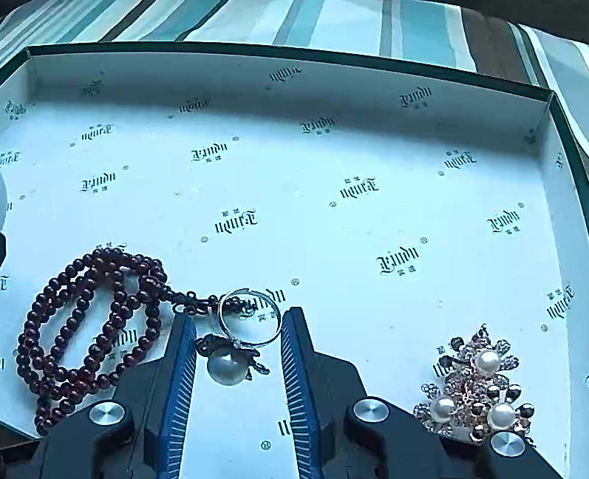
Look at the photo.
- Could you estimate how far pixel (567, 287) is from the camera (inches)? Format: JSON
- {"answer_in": 6.8}
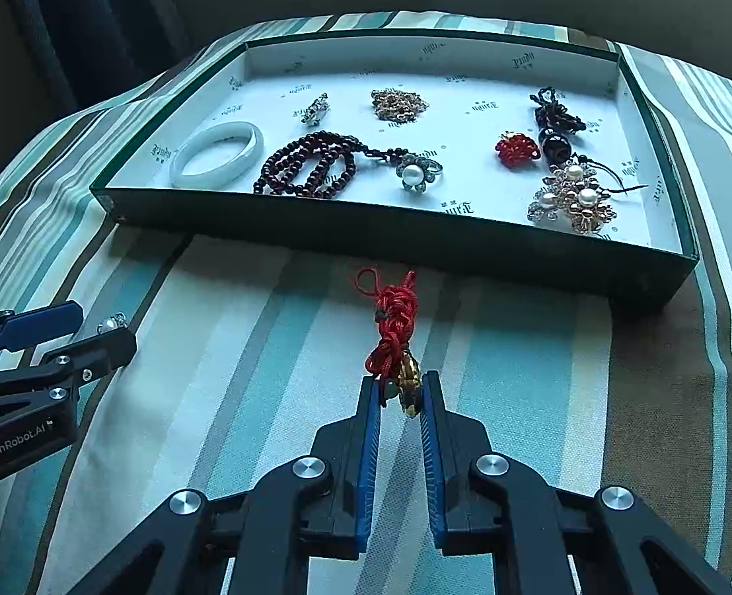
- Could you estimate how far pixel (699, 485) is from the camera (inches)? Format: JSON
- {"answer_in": 4.0}
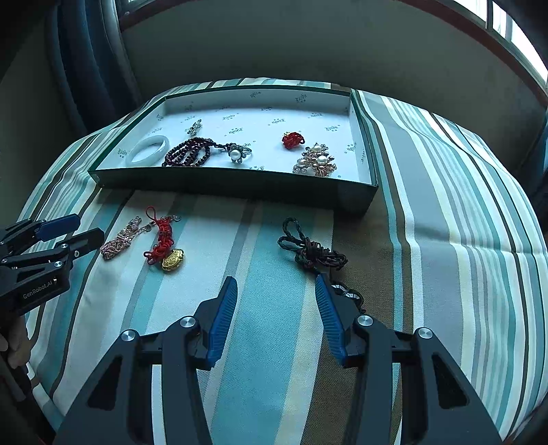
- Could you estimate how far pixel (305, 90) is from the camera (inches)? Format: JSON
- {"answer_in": 10.5}
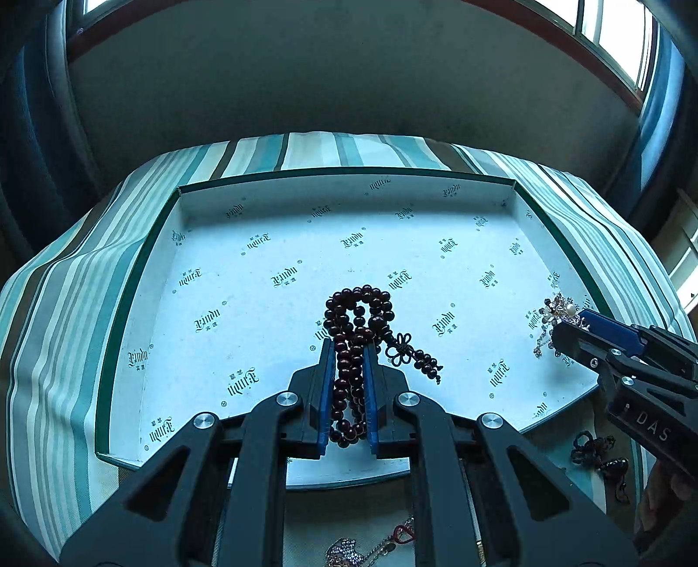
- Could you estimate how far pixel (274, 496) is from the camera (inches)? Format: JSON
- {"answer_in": 1.6}
